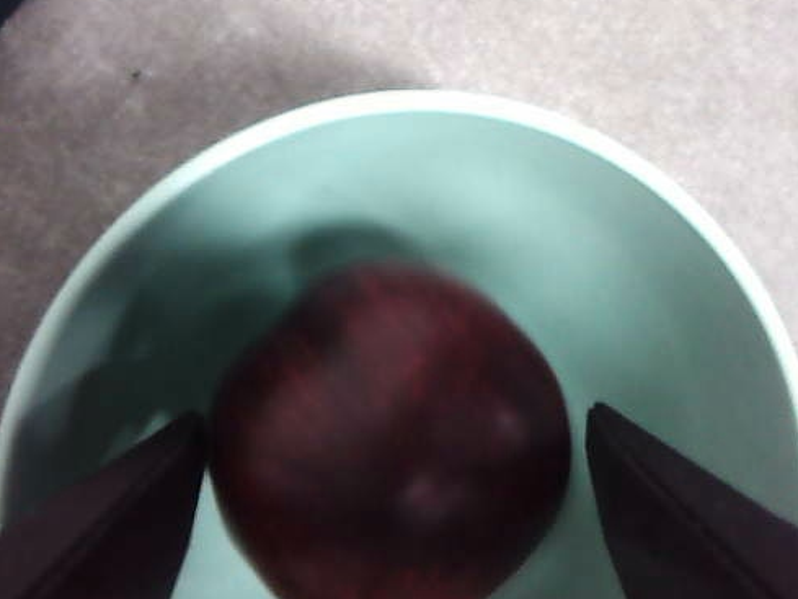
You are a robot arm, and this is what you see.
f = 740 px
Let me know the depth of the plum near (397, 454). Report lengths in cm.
9.8
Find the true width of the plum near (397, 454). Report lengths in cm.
5.1
